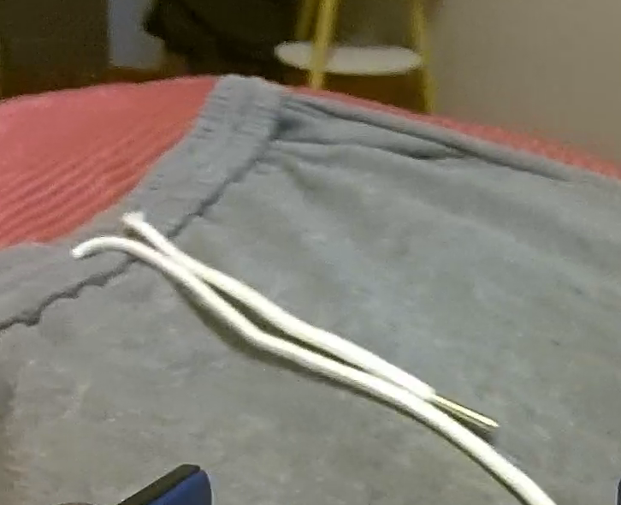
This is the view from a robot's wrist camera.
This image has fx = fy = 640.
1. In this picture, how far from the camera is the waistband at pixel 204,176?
355 mm
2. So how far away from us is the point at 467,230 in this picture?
308 mm
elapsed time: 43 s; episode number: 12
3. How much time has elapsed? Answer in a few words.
43 s
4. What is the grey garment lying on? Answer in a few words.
a red ribbed cover
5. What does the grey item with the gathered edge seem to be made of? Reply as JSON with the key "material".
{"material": "fabric"}
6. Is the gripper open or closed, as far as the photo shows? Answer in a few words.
can't tell from this view
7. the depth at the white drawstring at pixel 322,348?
225 mm
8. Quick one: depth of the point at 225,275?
259 mm
